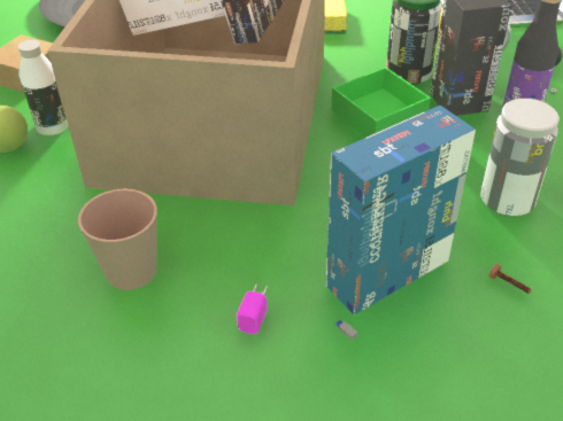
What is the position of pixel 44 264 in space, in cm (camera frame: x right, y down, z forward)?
(-30.0, 6.8, 90.7)

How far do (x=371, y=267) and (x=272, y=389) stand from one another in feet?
0.568

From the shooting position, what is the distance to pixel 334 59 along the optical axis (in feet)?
4.140

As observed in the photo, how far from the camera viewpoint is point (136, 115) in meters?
0.912

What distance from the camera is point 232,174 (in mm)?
957

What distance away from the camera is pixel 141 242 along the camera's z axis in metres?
0.818

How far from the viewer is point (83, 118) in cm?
92.9

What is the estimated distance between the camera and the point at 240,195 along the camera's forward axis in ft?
3.218

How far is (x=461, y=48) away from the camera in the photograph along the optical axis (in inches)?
41.04

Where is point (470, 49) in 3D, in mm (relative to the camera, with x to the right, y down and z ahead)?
(283, -241, 1047)

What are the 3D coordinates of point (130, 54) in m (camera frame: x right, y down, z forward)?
(-0.181, -0.188, 0.856)

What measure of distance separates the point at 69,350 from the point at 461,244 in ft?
1.640

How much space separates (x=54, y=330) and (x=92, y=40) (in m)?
0.394

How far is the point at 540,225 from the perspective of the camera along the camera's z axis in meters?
0.941

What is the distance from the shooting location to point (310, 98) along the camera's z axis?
1.080 m

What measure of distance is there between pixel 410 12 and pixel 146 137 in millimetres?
471

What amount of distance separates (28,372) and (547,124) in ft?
2.211
